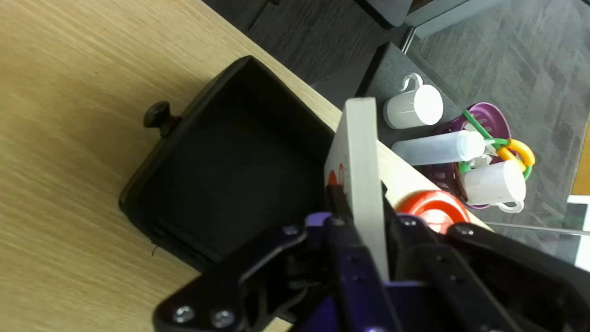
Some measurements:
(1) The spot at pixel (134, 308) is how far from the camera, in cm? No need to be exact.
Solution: 26 cm
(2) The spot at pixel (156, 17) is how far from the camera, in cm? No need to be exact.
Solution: 27 cm
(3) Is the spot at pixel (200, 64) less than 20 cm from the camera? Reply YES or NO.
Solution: NO
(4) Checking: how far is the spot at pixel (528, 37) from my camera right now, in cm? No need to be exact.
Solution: 211 cm
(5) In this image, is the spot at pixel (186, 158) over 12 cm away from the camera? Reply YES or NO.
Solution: YES
